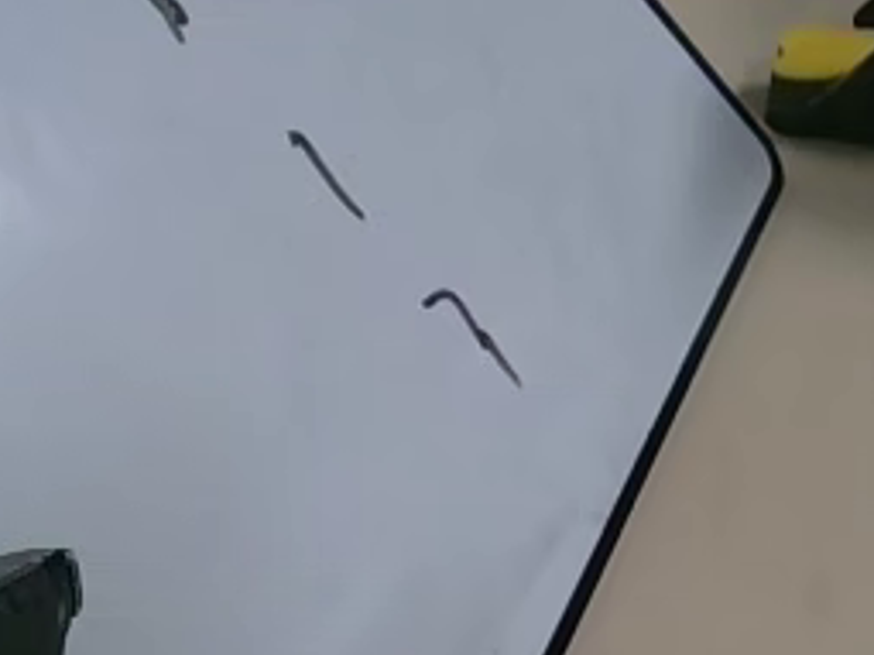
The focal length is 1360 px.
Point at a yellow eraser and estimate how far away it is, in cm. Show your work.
Location: (814, 49)
Edges: (776, 54), (872, 54)
Apparent span = 872 − 776 = 96 px
Real span ≈ 2.8 cm
Depth = focal length × real span ÷ apparent span = 1360 × 2.8 ÷ 96 = 39.7 cm
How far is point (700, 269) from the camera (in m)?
0.37
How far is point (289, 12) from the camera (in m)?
0.31
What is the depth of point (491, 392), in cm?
31.3
